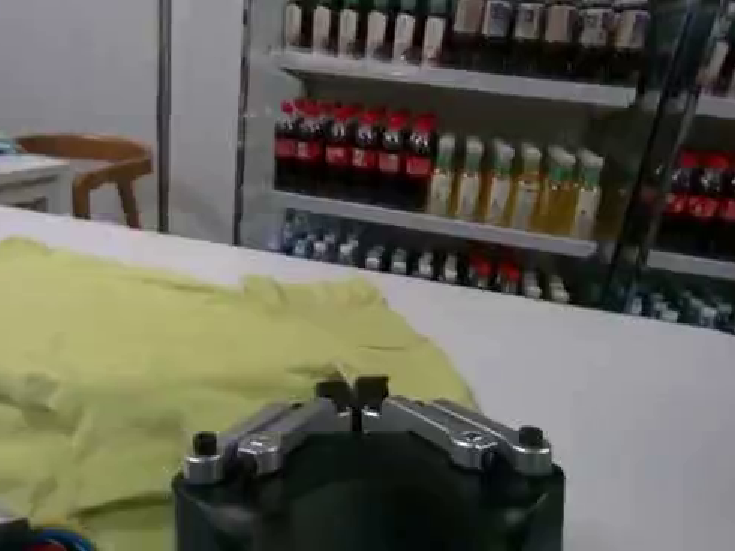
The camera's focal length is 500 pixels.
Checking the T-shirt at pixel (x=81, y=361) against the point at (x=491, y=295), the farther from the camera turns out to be the point at (x=491, y=295).
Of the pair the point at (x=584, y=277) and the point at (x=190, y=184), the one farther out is the point at (x=190, y=184).
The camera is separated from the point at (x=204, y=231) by 209.6 centimetres.
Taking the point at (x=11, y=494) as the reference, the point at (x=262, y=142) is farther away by 118.5 centimetres.
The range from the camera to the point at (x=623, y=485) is 30.6 centimetres.
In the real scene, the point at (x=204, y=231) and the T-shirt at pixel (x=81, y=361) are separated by 184.1 centimetres, point to point.
